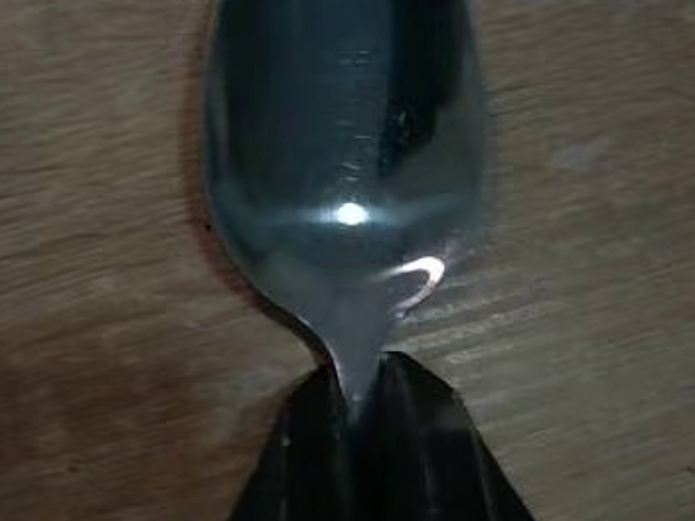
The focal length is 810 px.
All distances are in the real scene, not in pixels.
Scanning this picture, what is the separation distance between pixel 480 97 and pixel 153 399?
0.189 feet

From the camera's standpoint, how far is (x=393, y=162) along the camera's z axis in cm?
10.1

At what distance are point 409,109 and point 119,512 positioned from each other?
6.1cm

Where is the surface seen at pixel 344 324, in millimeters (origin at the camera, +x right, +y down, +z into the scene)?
(0, 8, 100)

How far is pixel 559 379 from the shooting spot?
4.21 inches

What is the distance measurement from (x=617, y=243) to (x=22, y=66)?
83 mm

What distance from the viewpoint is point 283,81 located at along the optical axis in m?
0.102

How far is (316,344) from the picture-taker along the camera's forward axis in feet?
0.353

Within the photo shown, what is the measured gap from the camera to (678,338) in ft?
0.373

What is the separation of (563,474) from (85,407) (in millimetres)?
60

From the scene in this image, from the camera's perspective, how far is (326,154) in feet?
0.326

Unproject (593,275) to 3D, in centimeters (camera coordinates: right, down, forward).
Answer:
(3.3, 0.2, 11.2)

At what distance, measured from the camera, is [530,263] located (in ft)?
0.358

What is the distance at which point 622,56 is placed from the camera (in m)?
0.119

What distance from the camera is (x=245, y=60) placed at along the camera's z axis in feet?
0.342

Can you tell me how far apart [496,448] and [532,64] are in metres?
0.052

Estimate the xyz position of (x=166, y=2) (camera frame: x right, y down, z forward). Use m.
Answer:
(-0.024, -0.035, 0.111)

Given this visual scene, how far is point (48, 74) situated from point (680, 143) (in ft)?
0.287
